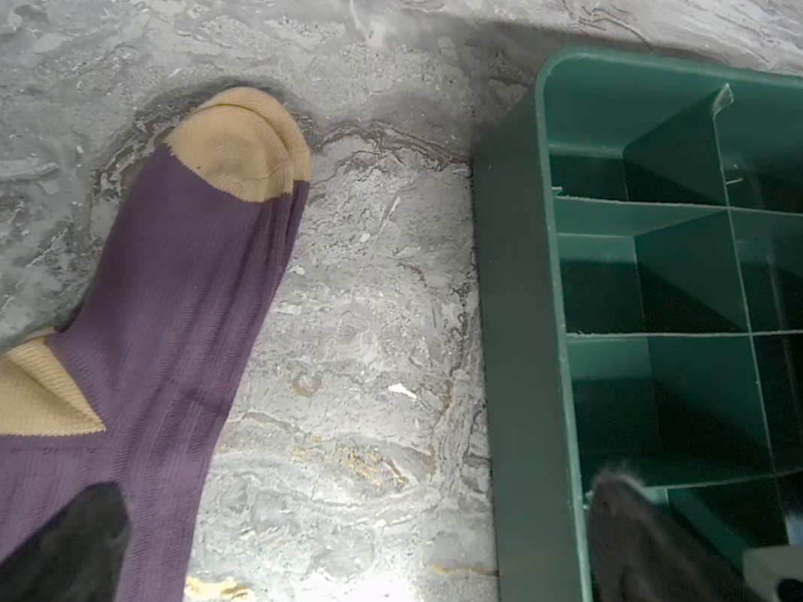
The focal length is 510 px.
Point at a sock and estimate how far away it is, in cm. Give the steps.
Position in the image: (104, 400)
Opposite edges: (11, 350), (227, 412)
Size in pixels = √((227 - 11)² + (412 - 350)²) = 225 px
Actual size ≈ 9.6 cm
Distance = focal length × actual size / size in pixels = 510 × 9.6 / 225 = 21.8 cm
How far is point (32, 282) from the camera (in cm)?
23.9
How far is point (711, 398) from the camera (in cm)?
26.7
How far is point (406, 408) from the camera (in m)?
0.267
